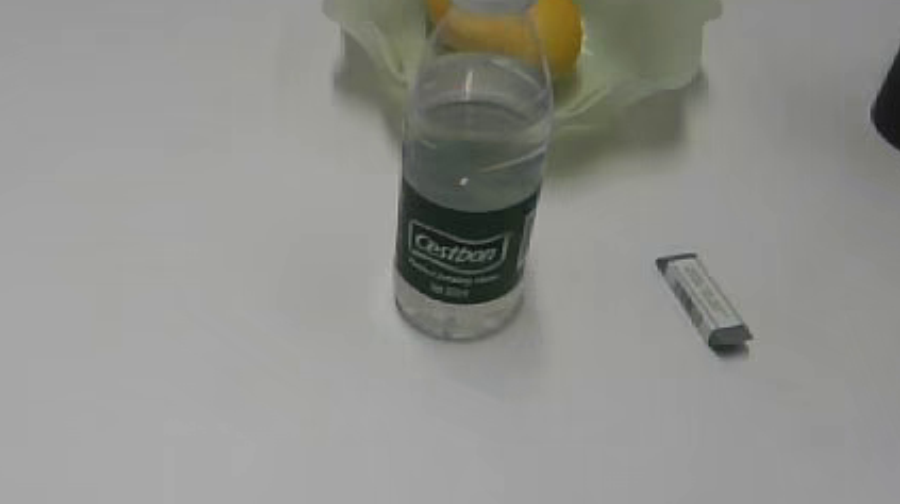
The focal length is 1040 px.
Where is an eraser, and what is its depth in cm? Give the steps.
Position in the image: (705, 305)
Endpoints: (673, 255), (739, 355)
Size in the image = sqrt((739 - 673)^2 + (355 - 255)^2) = 120 px
Actual size: about 5.7 cm
Distance = focal length * actual size / size in the image = 1040 * 5.7 / 120 = 49.4 cm
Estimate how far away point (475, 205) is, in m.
0.414
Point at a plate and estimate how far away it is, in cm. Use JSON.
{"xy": [652, 20], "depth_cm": 59.9}
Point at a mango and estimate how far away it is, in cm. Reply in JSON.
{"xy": [556, 20], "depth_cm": 57.3}
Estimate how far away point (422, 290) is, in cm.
45.7
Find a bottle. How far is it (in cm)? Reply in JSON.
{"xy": [471, 158], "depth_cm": 40.1}
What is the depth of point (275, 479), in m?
0.424
